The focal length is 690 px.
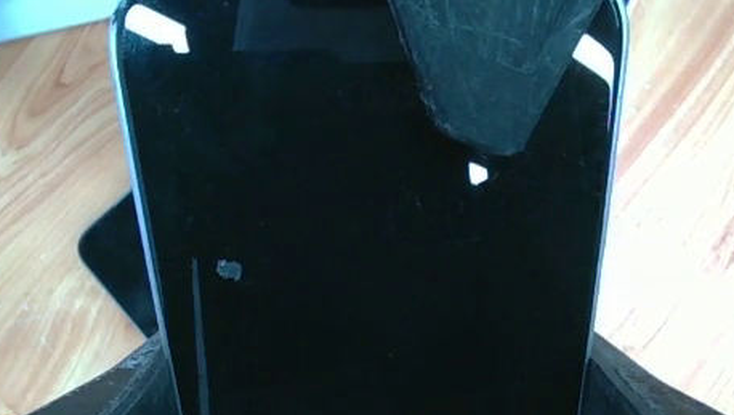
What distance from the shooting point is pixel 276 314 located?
10.4 cm

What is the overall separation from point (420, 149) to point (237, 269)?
3.2 centimetres

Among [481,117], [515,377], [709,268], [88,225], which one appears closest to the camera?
[481,117]

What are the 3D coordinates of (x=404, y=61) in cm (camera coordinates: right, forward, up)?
(0.5, 9.5, 2.0)

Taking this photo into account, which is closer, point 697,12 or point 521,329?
point 521,329

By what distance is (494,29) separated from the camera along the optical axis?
0.279 feet

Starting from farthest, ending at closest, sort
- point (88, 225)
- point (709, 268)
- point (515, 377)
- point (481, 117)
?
point (88, 225) → point (709, 268) → point (515, 377) → point (481, 117)

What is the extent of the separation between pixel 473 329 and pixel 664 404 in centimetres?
2.9

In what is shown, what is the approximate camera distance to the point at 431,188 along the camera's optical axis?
0.100m

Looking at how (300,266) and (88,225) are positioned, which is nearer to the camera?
(300,266)

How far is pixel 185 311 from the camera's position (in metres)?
0.103

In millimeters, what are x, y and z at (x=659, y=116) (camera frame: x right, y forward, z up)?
(141, 328, 44)

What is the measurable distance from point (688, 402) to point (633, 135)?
25.4 centimetres

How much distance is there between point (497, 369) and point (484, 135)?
4.0 centimetres

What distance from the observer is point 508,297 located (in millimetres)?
105

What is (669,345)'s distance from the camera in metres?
0.311

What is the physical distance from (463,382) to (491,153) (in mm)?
38

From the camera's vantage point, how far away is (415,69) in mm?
89

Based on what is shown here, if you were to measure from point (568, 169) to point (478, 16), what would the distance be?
0.090 ft

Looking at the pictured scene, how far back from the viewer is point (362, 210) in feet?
0.329

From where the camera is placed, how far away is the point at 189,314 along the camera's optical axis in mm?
103

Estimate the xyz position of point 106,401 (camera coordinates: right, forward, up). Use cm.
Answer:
(-3.6, 9.5, -2.7)
